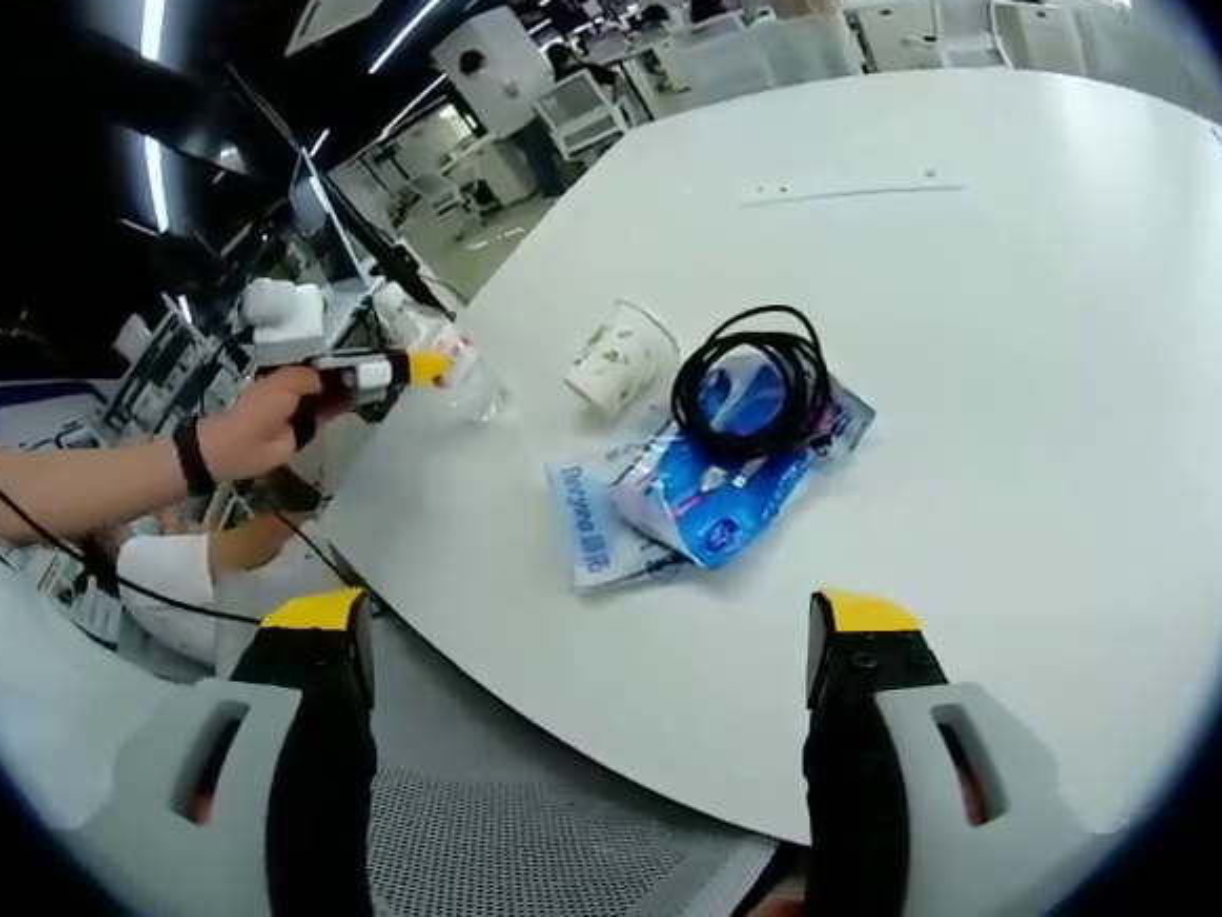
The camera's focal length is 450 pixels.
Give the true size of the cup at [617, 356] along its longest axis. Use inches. 3.4
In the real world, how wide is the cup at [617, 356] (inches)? 2.4
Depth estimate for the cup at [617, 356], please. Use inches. 13.4
